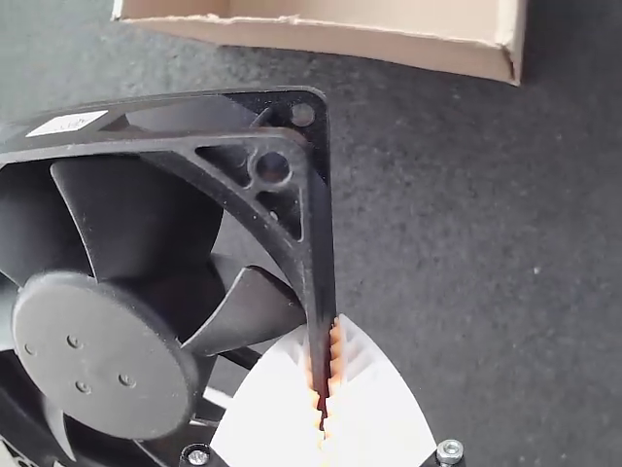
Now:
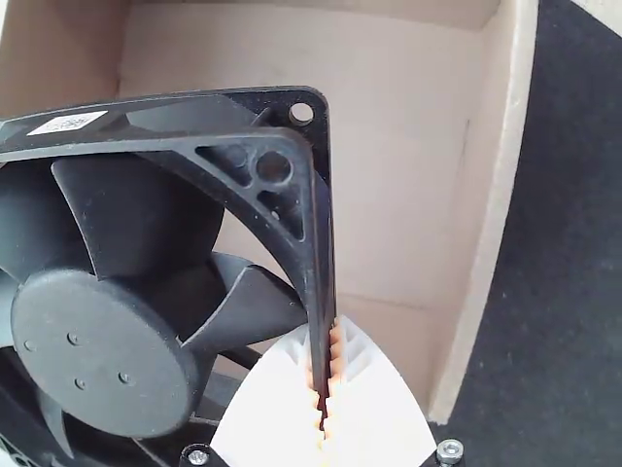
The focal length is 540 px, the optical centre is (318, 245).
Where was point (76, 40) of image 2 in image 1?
out of view
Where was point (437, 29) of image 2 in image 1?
out of view
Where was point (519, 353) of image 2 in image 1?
[592, 129]
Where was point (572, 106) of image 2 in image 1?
out of view
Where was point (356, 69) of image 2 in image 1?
out of view
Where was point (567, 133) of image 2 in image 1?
out of view
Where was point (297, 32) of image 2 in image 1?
out of view
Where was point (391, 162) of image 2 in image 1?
out of view
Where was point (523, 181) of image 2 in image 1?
out of view
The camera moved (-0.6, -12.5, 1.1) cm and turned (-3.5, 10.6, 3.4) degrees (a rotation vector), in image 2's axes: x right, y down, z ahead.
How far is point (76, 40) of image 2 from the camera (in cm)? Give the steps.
Match in image 1: out of view, so can't triangulate
Estimated depth ≈ 18.2 cm
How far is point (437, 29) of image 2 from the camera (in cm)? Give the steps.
Match in image 1: out of view, so can't triangulate
Estimated depth ≈ 19.7 cm
